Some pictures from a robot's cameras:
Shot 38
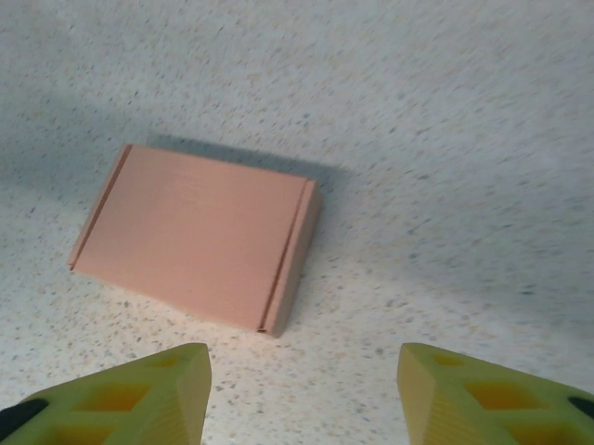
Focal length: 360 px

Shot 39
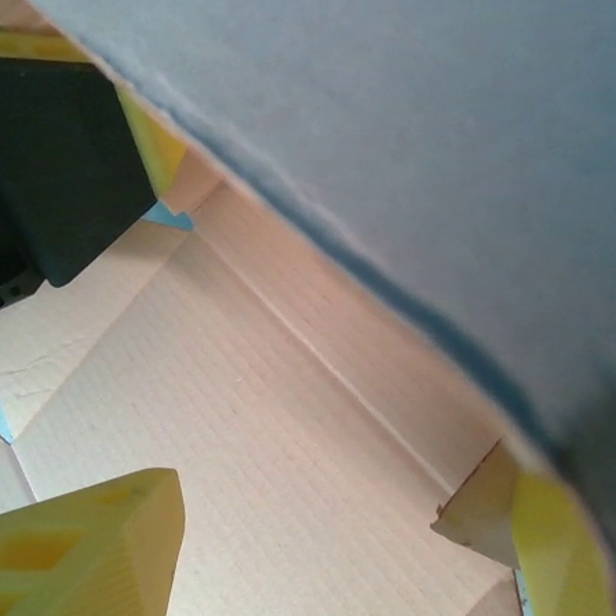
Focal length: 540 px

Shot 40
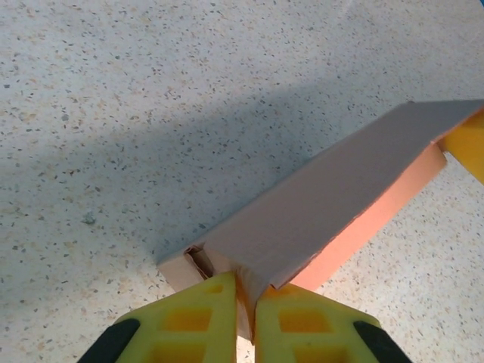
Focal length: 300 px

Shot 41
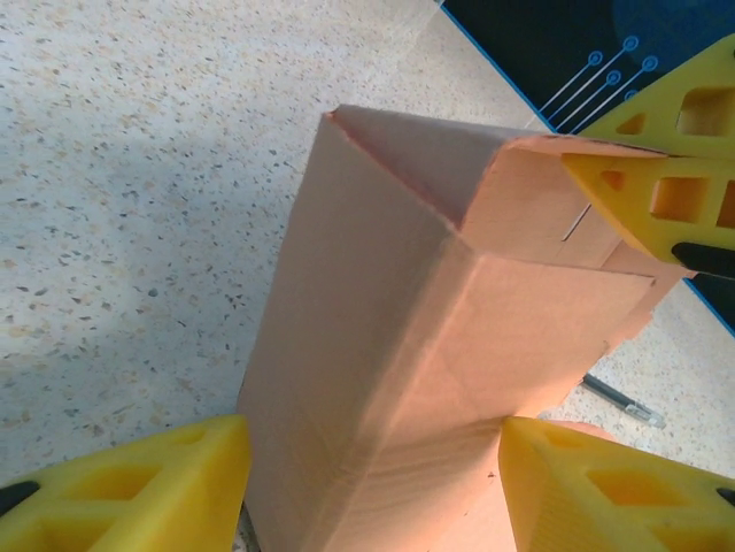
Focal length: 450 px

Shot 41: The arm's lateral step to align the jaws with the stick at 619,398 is 164 mm to the right.
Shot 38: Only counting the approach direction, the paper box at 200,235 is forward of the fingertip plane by 141 mm.
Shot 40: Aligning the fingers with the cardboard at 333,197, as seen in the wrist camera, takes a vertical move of 17 mm up.
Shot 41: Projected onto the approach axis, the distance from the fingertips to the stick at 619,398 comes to 162 mm.
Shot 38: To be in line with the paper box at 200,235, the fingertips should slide 66 mm to the left.
